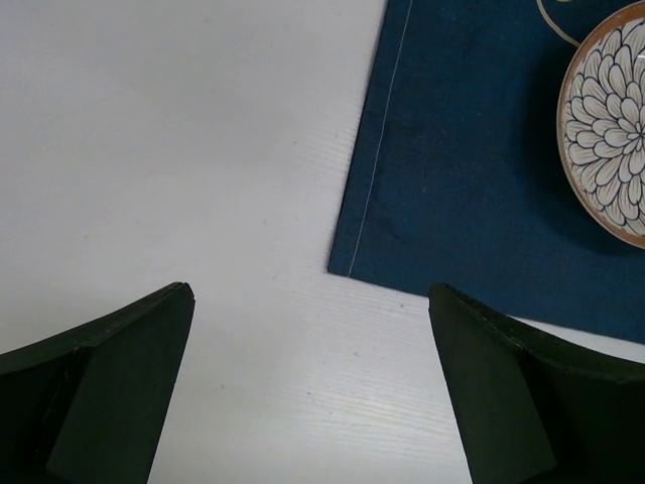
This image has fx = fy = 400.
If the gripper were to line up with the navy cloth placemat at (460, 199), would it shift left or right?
right
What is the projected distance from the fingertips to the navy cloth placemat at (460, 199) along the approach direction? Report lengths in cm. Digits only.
16.2
